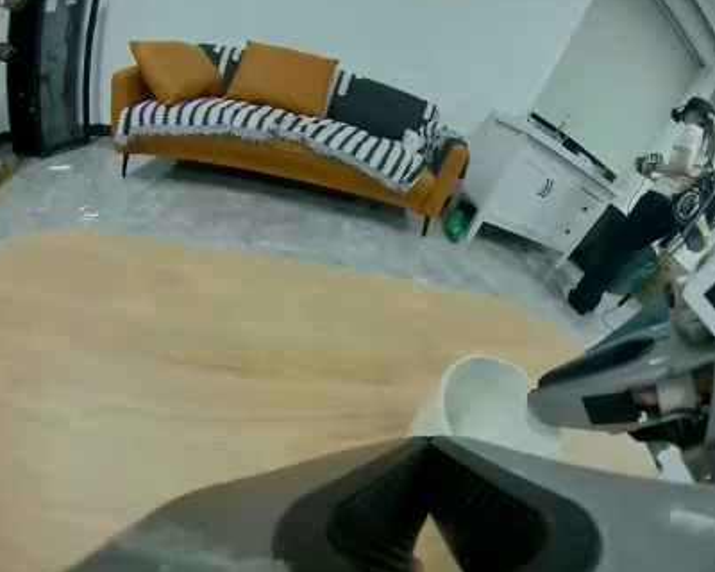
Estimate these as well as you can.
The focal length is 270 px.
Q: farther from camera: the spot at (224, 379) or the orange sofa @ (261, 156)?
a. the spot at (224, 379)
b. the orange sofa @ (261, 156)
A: b.
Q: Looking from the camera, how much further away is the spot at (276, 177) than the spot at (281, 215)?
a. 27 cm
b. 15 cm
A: a.
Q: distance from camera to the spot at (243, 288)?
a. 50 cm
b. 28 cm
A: b.
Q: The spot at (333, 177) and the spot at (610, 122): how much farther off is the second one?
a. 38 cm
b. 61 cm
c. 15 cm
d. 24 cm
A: d.
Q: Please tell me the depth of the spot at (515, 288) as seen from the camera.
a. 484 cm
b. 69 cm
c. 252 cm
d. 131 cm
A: d.
